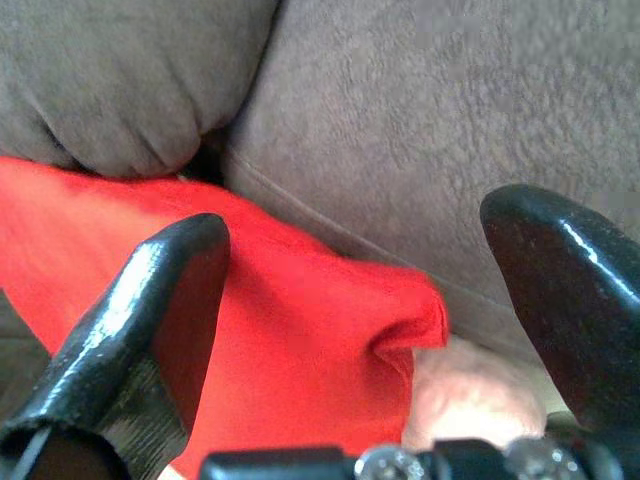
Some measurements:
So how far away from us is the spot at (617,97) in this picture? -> 111 millimetres
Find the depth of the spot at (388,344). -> 109 millimetres
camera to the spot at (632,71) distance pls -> 109 millimetres
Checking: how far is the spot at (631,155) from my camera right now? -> 112 millimetres
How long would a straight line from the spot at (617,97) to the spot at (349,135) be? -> 87 millimetres
